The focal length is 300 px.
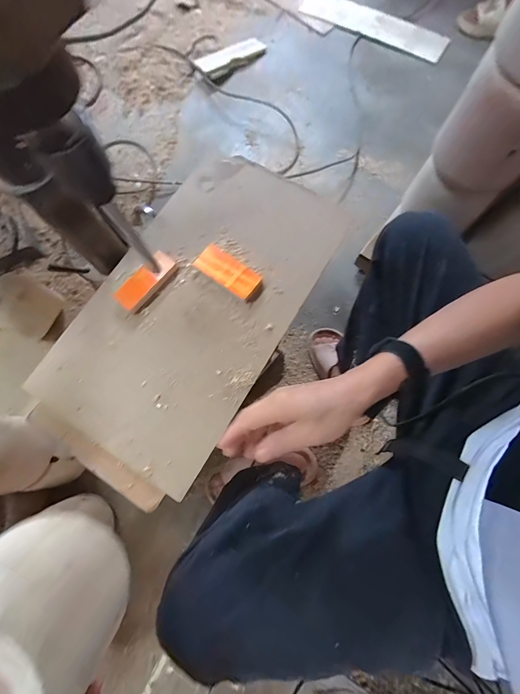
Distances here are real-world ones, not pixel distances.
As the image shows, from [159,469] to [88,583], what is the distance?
19.3 centimetres

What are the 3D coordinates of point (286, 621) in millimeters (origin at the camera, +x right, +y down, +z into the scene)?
(26, 267, 291)

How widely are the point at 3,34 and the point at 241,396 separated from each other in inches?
15.73

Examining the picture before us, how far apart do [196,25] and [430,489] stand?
175.3 cm

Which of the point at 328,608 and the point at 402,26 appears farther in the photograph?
the point at 402,26

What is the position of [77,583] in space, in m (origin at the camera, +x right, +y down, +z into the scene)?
(-0.143, 0.186, 0.235)

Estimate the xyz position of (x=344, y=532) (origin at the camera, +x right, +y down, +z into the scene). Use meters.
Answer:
(0.101, 0.221, 0.356)

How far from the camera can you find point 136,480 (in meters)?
0.439

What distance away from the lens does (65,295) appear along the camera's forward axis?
813 mm

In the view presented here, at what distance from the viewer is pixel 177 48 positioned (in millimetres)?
1157

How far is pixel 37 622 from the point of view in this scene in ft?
0.639

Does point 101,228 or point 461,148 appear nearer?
point 461,148

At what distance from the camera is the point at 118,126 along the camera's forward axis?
100.5cm

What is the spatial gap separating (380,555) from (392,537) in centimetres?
2.4

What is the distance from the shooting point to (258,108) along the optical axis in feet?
3.206

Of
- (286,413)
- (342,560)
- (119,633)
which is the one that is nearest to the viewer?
(286,413)

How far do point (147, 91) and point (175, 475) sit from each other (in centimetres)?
128.9

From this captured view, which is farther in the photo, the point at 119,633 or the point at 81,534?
the point at 119,633

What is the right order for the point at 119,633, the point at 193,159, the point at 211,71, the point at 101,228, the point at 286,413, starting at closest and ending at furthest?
the point at 286,413, the point at 101,228, the point at 119,633, the point at 193,159, the point at 211,71

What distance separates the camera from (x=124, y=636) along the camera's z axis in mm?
625

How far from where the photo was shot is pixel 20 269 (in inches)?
33.42

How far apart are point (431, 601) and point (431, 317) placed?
292 mm

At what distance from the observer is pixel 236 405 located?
1.497 ft
